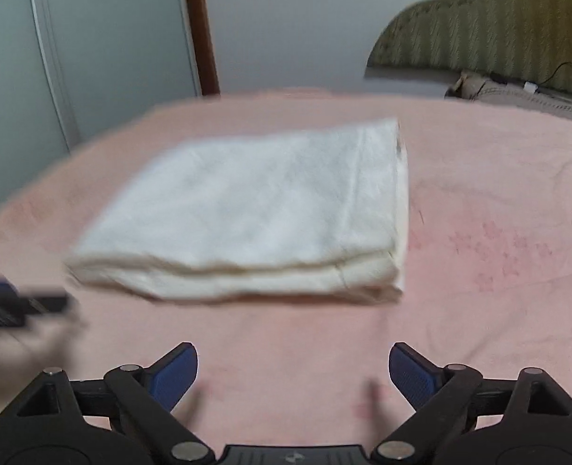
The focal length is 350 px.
Find out if the bedspread located at (x=533, y=256) is farther than 540 mm from the camera
(yes/no) Answer: no
From where the camera is, is pixel (x=350, y=37) the more distant one compared to pixel (x=187, y=317)? (yes/no) Answer: yes
So how far away from us is pixel (x=420, y=324) in this picture? Use a full sentence. Answer: Looking through the camera, pixel (x=420, y=324) is about 183 mm away.
distance pixel (x=61, y=222) and the bedspread located at (x=533, y=256)
Use a full sentence. Answer: Between pixel (x=61, y=222) and the bedspread located at (x=533, y=256), the distance is 471 mm.
For this image, is the camera closer to pixel (x=493, y=5) or not, when compared with pixel (x=419, y=119)? (yes/no) Answer: no
How far into the scene is pixel (x=229, y=39), counting from the camera? Use a full sentence. Answer: Pixel (x=229, y=39) lies at roughly 1368 mm from the camera.
how far apart pixel (x=350, y=37) and pixel (x=493, y=5)
Use a full sentence. Answer: Taking depth into account, pixel (x=350, y=37) and pixel (x=493, y=5) are 573 mm apart.
how about pixel (x=61, y=222), is it farther than 800 mm from the camera
(yes/no) Answer: no
